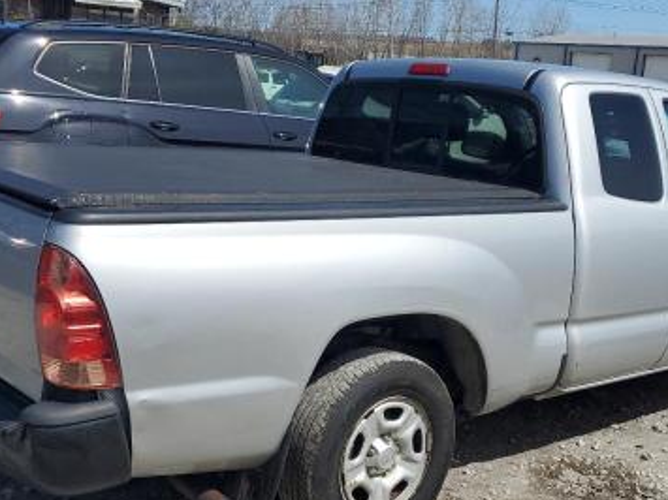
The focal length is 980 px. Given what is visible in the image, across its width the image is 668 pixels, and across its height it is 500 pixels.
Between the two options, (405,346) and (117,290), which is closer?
(117,290)

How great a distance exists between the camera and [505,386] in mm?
3995

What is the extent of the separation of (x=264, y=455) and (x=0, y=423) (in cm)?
85

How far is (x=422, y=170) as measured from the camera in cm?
478

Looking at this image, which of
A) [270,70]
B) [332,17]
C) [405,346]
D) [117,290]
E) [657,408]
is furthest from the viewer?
[332,17]

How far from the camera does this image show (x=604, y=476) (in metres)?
4.62

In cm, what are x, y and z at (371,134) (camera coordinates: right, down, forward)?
(19, -60, 510)

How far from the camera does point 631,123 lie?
4633 mm

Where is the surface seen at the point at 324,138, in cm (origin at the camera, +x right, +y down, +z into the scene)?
(-5, -61, 540)

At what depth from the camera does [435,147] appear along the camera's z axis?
4761mm

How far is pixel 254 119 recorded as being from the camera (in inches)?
303

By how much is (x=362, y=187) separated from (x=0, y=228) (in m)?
1.33

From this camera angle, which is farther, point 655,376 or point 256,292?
point 655,376

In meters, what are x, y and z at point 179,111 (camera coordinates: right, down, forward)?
(-1.13, -1.01, 7.25)

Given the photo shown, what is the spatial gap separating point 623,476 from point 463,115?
1.88 meters

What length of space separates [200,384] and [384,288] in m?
0.76

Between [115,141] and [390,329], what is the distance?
12.2ft

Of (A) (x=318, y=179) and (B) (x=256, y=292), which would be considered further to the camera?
(A) (x=318, y=179)

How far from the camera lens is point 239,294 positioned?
302 cm

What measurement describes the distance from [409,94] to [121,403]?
8.49ft

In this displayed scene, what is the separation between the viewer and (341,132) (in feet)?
17.4

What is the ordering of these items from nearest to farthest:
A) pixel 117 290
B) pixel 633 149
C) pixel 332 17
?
pixel 117 290 < pixel 633 149 < pixel 332 17

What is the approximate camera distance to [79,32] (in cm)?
693
